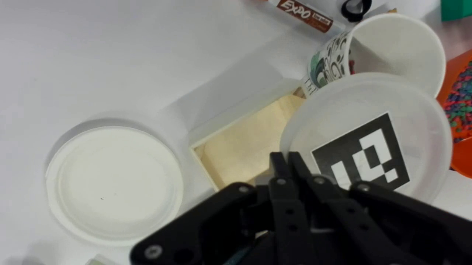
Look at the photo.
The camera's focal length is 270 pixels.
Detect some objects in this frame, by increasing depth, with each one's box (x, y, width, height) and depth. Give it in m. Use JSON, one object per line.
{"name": "patterned paper cup", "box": [307, 13, 139, 84], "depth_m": 0.250}
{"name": "brown Expo marker", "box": [265, 0, 80, 36], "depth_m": 0.299}
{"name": "white paper plate", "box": [46, 126, 137, 120], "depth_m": 0.327}
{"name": "wooden box", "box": [190, 78, 115, 112], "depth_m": 0.339}

